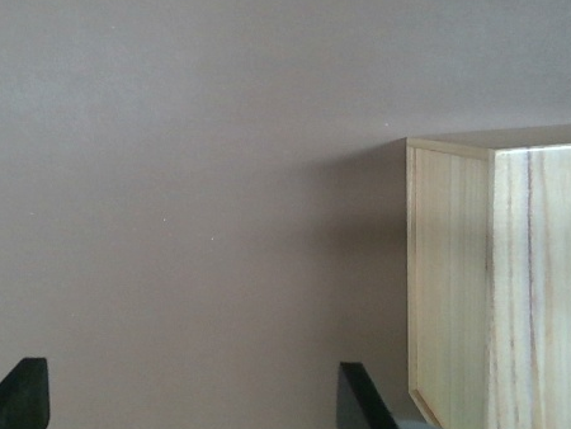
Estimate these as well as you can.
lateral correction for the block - 10.0 inches to the right
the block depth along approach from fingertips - 9.7 inches
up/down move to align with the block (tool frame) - 1.4 inches up
